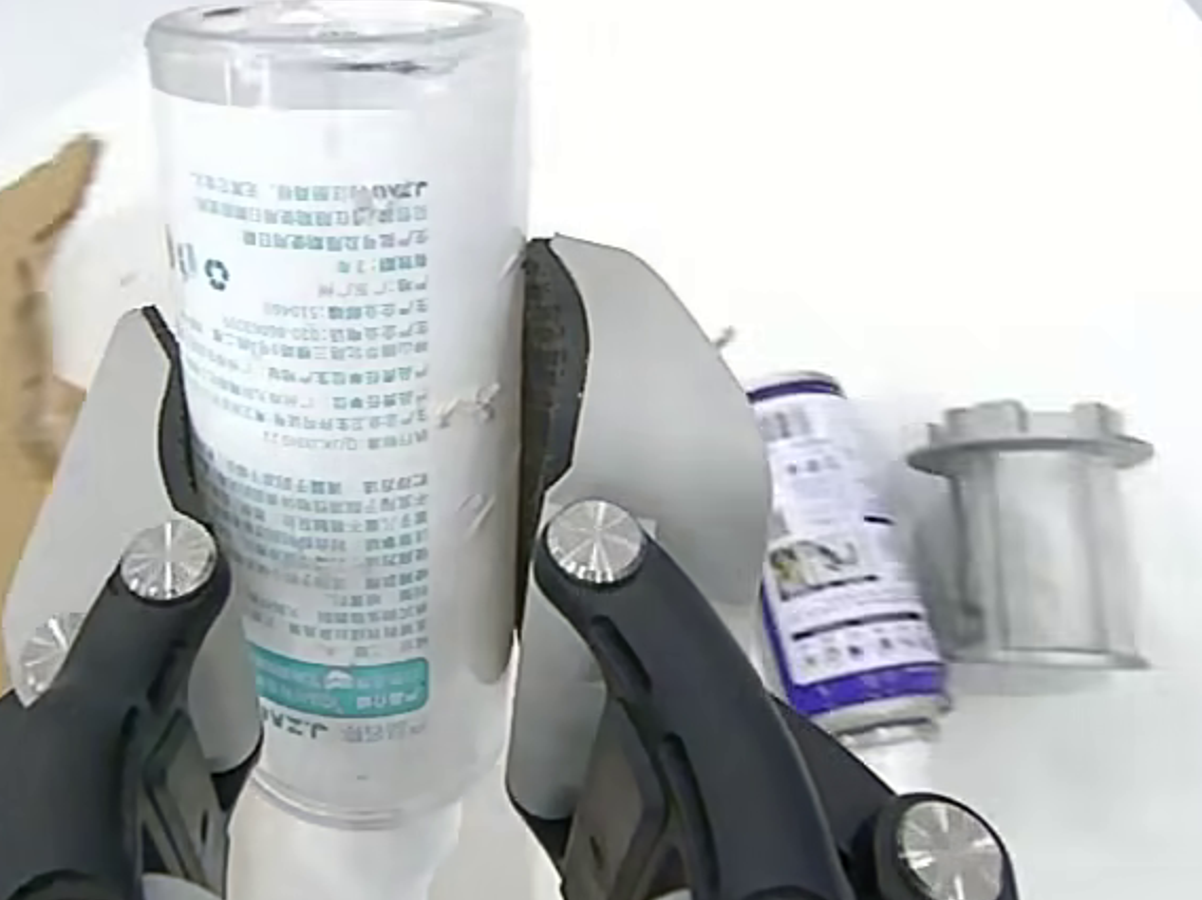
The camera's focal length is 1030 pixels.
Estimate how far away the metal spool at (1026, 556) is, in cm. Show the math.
Actual size ~ 6.3 cm
Opposite edges: (1024, 665), (1030, 410)
Apparent size = sqrt((1030 - 1024)**2 + (665 - 410)**2) = 255 px
Depth = focal length * actual size / apparent size = 1030 * 6.3 / 255 = 25.4 cm
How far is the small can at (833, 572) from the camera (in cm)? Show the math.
Actual size ~ 9.5 cm
Opposite edges: (781, 379), (880, 740)
Apparent size = sqrt((880 - 781)**2 + (740 - 379)**2) = 374 px
Depth = focal length * actual size / apparent size = 1030 * 9.5 / 374 = 26.2 cm
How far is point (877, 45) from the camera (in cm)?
37.7
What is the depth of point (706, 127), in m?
0.396
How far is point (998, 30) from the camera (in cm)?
35.6
